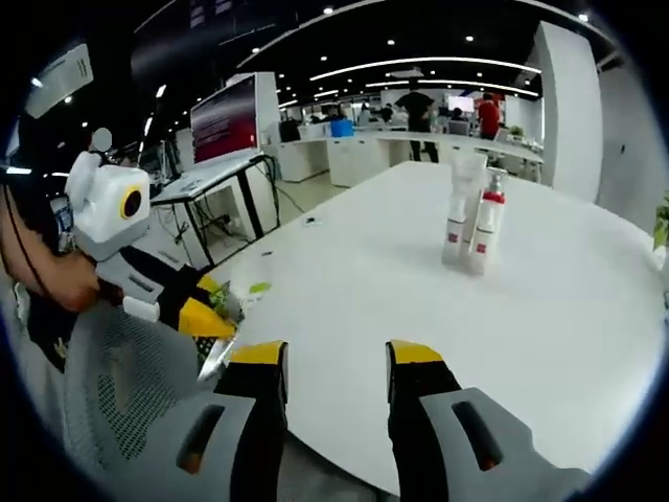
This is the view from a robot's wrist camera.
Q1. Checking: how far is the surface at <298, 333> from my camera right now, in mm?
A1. 273mm

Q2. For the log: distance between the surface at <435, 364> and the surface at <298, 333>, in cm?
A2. 22cm

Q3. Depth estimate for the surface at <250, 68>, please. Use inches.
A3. 127in

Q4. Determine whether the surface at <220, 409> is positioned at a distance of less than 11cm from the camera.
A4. yep

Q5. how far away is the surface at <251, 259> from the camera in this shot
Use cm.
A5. 44cm

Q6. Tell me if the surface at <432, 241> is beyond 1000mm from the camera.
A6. nope

